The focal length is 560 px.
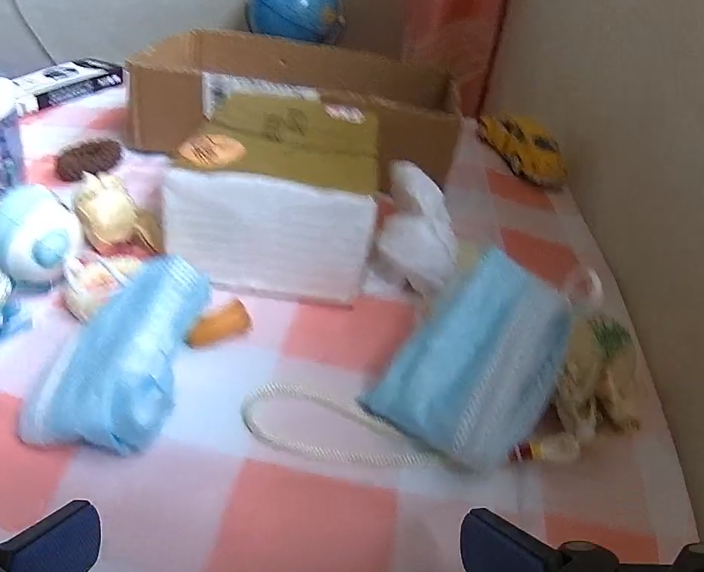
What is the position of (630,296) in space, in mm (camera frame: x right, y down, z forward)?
(181, 1, 334)

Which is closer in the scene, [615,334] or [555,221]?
[615,334]

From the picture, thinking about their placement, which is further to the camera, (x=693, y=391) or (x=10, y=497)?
(x=693, y=391)

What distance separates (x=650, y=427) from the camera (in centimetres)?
24.1

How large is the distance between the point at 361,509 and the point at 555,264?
23.4 cm

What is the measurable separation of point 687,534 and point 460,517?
0.355ft

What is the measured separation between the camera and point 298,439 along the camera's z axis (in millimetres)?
198

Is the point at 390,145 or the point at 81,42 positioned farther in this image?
the point at 81,42

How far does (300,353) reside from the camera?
0.780 feet

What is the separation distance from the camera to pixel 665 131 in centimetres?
32.2

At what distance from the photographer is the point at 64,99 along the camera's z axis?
476 millimetres

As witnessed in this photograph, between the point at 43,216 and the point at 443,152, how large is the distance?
24.5 cm

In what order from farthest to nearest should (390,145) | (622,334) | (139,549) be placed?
(390,145) > (622,334) > (139,549)

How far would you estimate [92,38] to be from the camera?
51.49 inches

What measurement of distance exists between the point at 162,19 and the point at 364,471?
1414mm

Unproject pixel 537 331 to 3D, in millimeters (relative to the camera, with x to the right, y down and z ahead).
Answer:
(69, 15, 201)

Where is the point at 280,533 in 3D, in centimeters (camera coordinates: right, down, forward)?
(-2.2, 7.8, 16.4)

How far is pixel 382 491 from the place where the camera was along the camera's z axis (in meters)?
0.18

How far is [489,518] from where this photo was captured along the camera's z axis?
120 mm

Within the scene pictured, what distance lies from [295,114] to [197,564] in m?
0.24

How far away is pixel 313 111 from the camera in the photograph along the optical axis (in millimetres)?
318

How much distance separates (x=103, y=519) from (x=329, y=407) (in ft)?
0.32

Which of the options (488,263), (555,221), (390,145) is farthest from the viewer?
(555,221)
